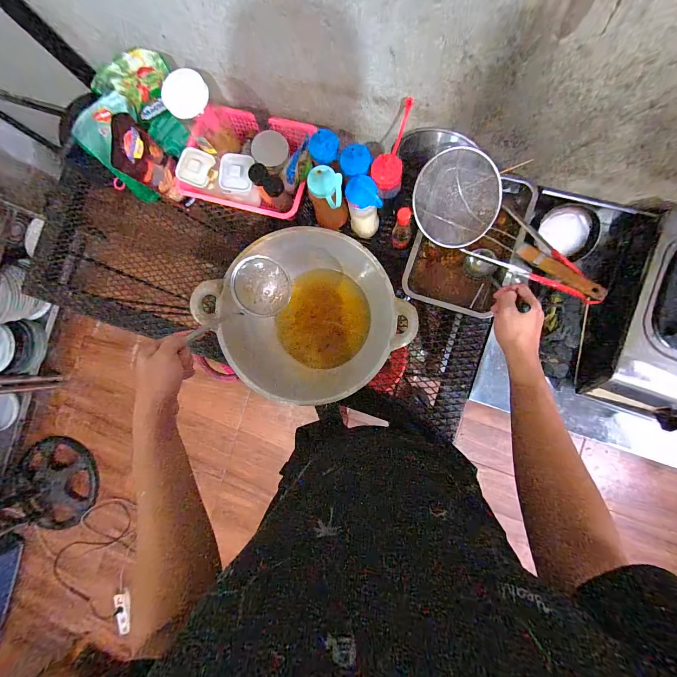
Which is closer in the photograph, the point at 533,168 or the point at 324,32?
the point at 324,32

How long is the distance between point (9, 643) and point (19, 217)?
1.988 meters

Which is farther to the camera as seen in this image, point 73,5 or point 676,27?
point 73,5

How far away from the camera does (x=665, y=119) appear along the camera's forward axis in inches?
19.04

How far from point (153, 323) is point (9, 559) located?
1717 millimetres

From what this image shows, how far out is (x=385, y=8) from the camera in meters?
0.470

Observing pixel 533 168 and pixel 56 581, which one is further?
pixel 56 581

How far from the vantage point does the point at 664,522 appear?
1.287 meters

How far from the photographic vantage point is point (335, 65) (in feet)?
1.998

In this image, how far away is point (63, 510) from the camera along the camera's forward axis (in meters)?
1.522

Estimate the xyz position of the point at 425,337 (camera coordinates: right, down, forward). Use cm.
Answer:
(20.5, -0.2, 74.6)

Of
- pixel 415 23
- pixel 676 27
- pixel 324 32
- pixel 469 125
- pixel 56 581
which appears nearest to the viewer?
pixel 676 27

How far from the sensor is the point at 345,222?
0.764m

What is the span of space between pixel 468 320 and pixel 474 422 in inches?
33.01

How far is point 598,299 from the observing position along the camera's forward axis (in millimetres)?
576

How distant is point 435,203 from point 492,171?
0.402ft

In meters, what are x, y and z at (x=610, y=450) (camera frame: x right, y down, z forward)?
(1.108, 0.457, 1.289)

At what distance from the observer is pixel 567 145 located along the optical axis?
585mm

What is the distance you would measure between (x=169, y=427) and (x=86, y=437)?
6.007ft

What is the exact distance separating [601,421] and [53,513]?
7.221 feet

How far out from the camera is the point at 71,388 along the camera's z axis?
164.6cm

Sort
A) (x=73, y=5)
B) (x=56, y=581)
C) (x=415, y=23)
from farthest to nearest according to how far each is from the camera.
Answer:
1. (x=56, y=581)
2. (x=73, y=5)
3. (x=415, y=23)

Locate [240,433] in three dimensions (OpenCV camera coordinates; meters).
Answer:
(-0.471, 0.458, 1.527)
